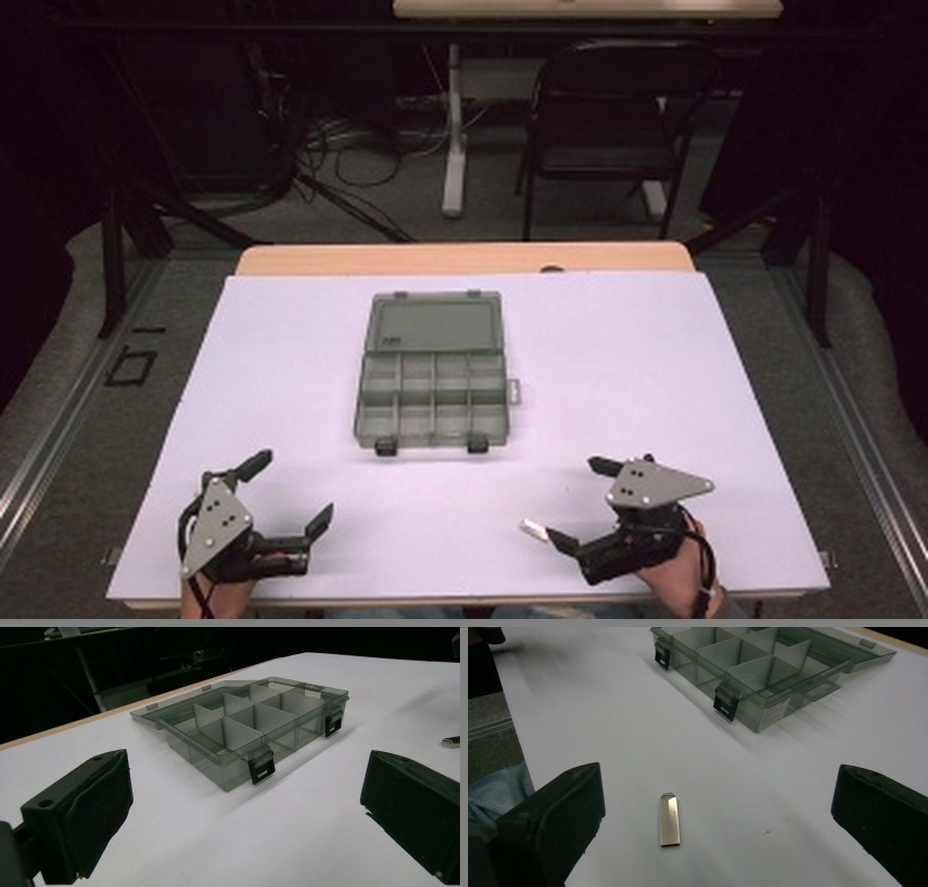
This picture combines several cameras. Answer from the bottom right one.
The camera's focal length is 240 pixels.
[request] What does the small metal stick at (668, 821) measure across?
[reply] 1.3 cm
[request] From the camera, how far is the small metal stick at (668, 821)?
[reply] 16.2 cm
